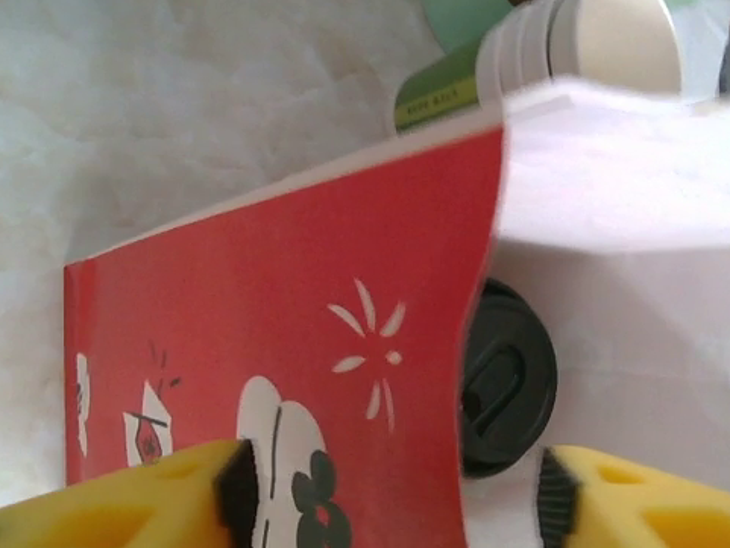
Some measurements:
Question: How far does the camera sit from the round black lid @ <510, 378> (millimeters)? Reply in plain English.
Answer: The round black lid @ <510, 378> lies at roughly 264 millimeters from the camera.

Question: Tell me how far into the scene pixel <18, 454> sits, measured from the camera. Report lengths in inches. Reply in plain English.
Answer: Pixel <18, 454> sits 11 inches from the camera.

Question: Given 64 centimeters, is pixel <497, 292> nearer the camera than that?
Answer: Yes.

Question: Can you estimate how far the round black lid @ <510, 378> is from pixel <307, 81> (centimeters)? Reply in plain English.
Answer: The distance of pixel <307, 81> from the round black lid @ <510, 378> is about 20 centimeters.

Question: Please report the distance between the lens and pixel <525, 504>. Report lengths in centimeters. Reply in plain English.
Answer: Measured from the camera, pixel <525, 504> is 28 centimeters away.

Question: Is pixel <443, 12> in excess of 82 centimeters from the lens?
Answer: No.

